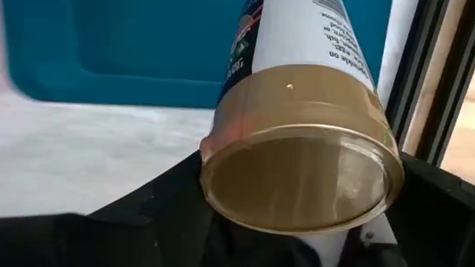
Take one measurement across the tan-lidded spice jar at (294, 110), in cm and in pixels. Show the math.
Real span ~ 6.1 cm
Edge pixels: (201, 145), (371, 82)
Span in pixels = sqrt((371 - 201)**2 + (145 - 82)**2) = 181 px
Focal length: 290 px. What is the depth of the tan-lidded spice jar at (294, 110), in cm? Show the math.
Distance = focal length * real span / span in pixels = 290 * 6.1 / 181 = 9.8 cm
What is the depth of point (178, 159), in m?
0.280
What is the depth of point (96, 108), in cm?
25.4
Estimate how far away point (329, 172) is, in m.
0.092
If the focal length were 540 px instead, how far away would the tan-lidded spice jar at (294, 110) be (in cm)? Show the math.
Distance = focal length * real span / span in pixels = 540 * 6.1 / 181 = 18.2 cm
